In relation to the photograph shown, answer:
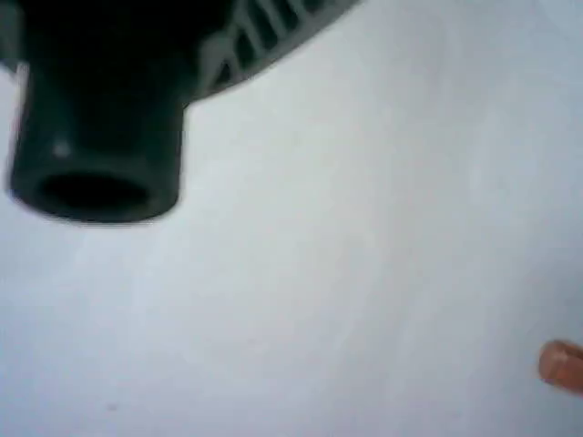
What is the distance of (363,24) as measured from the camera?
222 millimetres

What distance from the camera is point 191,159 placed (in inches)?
9.23

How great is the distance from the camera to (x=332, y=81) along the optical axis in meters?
0.23

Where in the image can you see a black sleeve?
(96, 155)

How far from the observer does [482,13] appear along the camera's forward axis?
22.4cm
